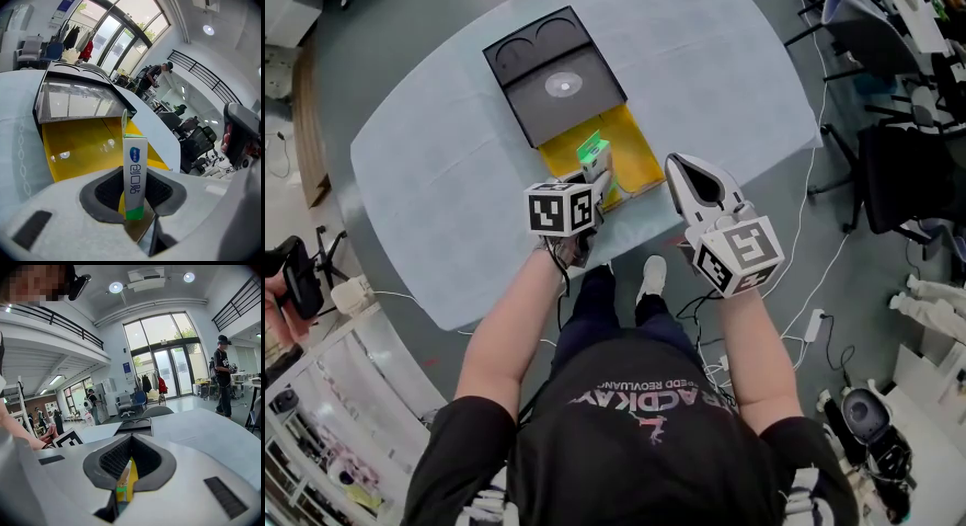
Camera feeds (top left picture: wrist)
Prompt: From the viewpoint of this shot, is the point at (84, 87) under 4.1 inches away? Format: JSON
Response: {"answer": false}

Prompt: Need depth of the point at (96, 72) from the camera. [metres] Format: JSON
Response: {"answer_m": 0.255}

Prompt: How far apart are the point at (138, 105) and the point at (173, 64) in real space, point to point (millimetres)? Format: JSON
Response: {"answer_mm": 5173}

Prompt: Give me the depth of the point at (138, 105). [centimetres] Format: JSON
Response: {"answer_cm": 56.2}

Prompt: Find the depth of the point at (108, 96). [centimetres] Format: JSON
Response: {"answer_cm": 21.5}

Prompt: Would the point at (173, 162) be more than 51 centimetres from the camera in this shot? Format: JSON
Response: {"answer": false}

